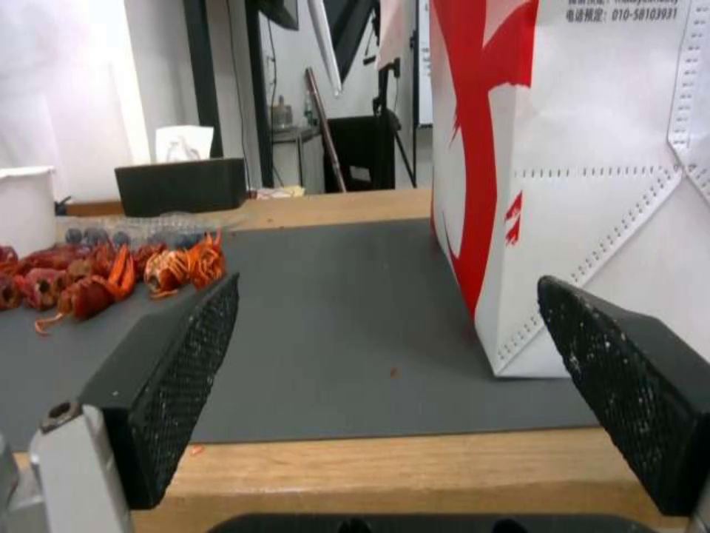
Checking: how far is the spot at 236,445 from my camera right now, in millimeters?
It's 195 millimeters away.
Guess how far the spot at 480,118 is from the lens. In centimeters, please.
That's 22.1 centimeters.
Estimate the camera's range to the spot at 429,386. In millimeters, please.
Estimated at 223 millimeters.
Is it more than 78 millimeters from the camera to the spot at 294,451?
Yes.
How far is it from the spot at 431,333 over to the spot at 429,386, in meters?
It comes to 0.058 meters.
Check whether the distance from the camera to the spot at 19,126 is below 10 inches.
No.
